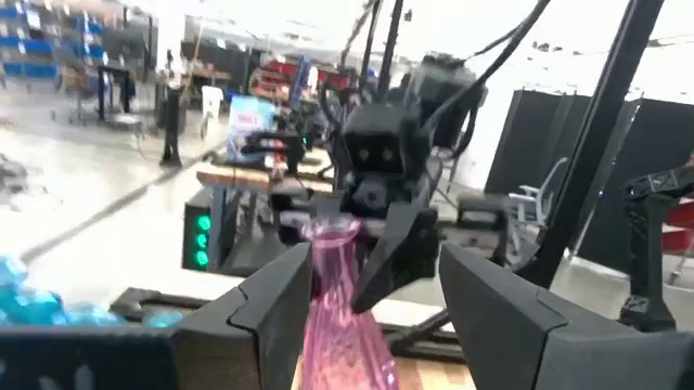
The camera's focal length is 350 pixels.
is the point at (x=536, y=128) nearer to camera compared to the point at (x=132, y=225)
no
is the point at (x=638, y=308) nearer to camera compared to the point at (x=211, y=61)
yes
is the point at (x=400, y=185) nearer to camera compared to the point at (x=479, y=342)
no
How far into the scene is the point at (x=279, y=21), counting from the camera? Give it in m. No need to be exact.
approximately 5.1 meters
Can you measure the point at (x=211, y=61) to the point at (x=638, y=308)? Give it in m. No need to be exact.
approximately 5.7 meters
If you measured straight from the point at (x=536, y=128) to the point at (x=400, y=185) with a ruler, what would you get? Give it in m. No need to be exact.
approximately 4.6 meters
